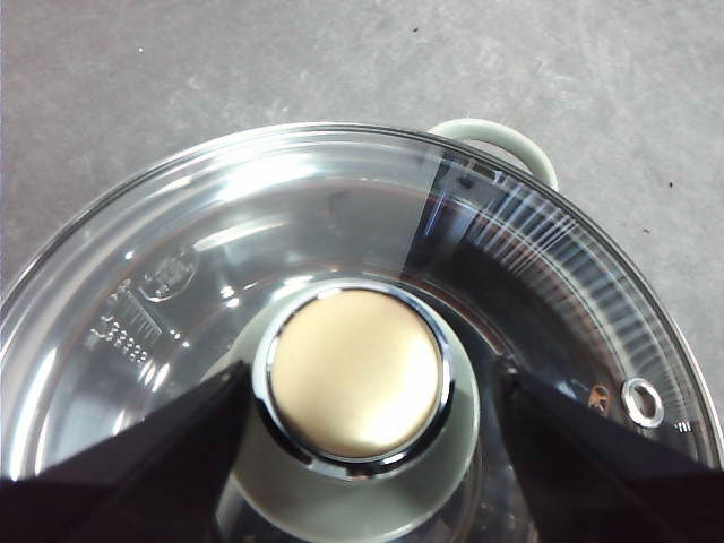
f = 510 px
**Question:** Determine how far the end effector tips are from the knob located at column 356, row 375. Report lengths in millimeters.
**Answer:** About 15 mm.

